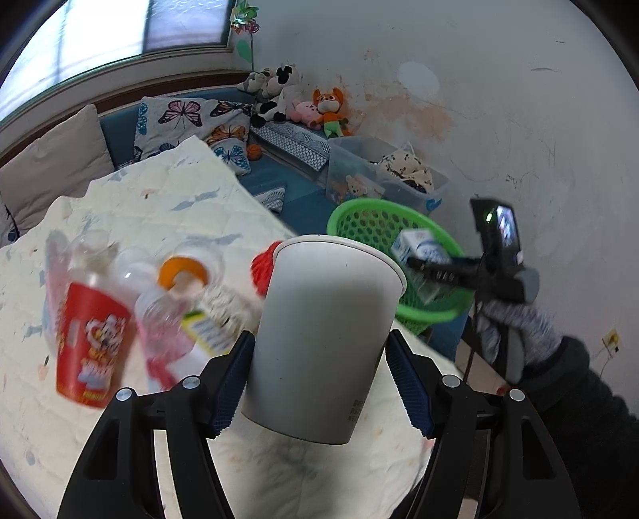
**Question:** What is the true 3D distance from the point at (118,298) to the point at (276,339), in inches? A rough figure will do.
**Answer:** 7 inches

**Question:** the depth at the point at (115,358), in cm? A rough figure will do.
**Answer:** 16 centimetres

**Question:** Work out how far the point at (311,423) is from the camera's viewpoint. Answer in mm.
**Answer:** 82 millimetres

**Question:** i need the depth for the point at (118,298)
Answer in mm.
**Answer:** 166 millimetres

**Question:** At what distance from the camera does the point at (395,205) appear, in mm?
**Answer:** 460 millimetres

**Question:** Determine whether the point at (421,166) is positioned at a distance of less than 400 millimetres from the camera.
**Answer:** no

